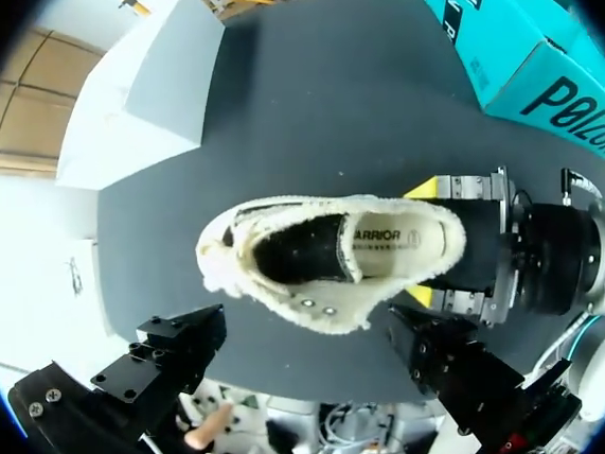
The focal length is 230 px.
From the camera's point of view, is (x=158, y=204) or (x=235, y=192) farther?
(x=158, y=204)

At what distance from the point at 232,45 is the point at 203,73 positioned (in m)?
0.085

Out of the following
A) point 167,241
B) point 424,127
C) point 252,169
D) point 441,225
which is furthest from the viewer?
point 167,241

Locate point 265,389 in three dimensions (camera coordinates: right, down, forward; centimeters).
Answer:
(-5.3, 22.8, 25.2)

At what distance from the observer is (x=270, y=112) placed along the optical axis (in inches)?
10.13

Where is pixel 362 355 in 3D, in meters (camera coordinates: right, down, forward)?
(0.069, 0.147, 0.220)

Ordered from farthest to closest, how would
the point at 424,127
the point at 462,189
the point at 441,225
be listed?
the point at 424,127 > the point at 441,225 > the point at 462,189

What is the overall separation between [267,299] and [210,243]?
7.4 centimetres

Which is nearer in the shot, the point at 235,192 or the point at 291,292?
the point at 291,292

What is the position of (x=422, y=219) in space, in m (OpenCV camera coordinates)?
(0.111, -0.008, 0.188)

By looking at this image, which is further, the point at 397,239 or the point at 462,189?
the point at 397,239

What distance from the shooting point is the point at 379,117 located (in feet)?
0.729

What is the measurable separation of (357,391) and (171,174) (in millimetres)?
405

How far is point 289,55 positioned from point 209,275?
0.307m

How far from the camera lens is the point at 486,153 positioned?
18.6 centimetres

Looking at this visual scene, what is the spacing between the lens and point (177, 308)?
293 millimetres

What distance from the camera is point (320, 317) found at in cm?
13.8

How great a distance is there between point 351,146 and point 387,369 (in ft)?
0.852

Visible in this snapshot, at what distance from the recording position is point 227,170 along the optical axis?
27.0 centimetres

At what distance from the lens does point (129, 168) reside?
30.1 centimetres

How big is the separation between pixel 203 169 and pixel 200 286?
0.162 metres

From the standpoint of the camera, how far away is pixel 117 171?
0.980ft

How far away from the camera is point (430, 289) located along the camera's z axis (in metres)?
0.171
